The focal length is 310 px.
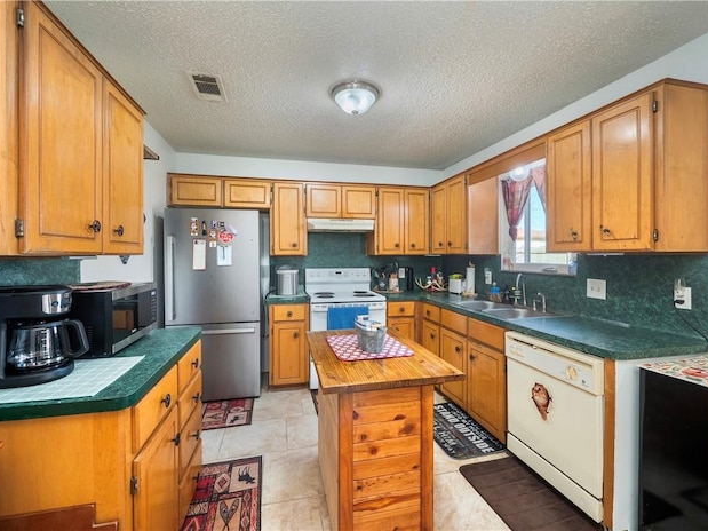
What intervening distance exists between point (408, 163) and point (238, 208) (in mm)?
2071

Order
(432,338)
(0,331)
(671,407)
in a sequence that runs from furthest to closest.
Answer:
(432,338) > (671,407) > (0,331)

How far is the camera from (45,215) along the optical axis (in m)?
1.02

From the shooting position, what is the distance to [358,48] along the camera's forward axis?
166cm

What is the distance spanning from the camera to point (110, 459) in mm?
950

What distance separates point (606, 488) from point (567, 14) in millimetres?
2228

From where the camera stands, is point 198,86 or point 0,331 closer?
point 0,331

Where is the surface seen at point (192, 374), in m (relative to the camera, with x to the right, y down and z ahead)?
(-0.86, 0.58, 1.65)

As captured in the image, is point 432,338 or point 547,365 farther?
point 432,338

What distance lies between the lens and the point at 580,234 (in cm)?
186

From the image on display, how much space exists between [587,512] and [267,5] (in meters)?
2.87

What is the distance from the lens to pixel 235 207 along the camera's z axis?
3.29 meters

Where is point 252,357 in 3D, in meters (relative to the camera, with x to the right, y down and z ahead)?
(-0.99, 0.89, 3.01)

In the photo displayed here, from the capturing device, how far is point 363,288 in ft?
12.6

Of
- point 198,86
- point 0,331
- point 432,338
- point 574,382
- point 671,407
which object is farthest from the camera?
point 432,338

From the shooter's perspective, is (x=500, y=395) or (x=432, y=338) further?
(x=432, y=338)

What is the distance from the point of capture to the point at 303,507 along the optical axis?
5.50 feet

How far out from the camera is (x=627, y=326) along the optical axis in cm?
188

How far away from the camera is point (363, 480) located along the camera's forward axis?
4.30 ft

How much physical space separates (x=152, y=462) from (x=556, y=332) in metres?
2.02

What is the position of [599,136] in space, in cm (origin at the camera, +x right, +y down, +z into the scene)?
(139, -73, 175)

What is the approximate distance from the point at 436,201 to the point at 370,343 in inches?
102

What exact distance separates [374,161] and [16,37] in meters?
3.11
